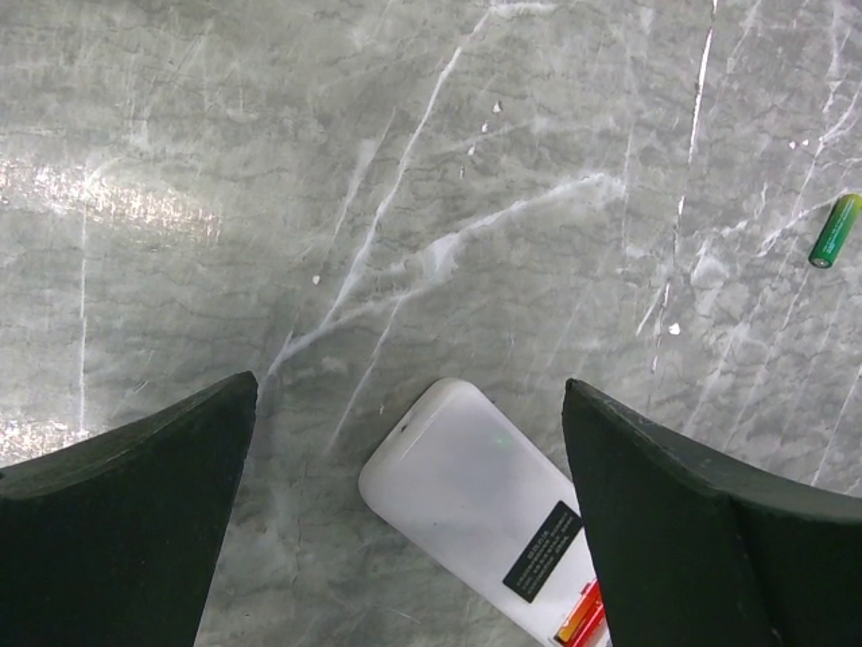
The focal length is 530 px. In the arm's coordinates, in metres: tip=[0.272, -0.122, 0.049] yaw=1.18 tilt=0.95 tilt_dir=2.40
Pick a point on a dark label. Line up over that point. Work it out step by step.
Dark label: at (548, 545)
Where the gripper would land: (366, 376)
Offset right in the image: about 0.066 m
Offset up in the image: about -0.065 m
Image right, in the arm's axes = (cos(yaw), sin(yaw)) = (cos(1.18), sin(1.18)) = (0.381, 0.925)
Image up, in the arm's axes = (-sin(yaw), cos(yaw)) = (-0.925, 0.381)
Move = offset right * image right + offset up * image up = 0.066 * (0.381, 0.925) + (-0.065) * (-0.925, 0.381) = (0.085, 0.036) m
Goal = tip + move = (0.272, -0.122) + (0.085, 0.036) = (0.357, -0.086) m
Length of the move = sqrt(0.085^2 + 0.036^2) = 0.092 m
Lined up before the move (within 0.02 m)? 0.092 >= 0.02, so no
